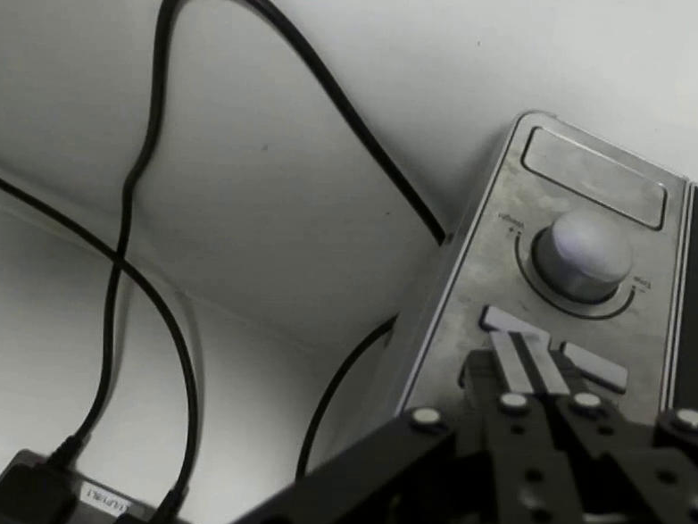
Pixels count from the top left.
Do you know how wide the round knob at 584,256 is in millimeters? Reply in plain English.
The round knob at 584,256: about 29 millimeters.
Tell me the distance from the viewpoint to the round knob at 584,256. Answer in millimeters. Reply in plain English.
Roughly 202 millimeters from the viewpoint.
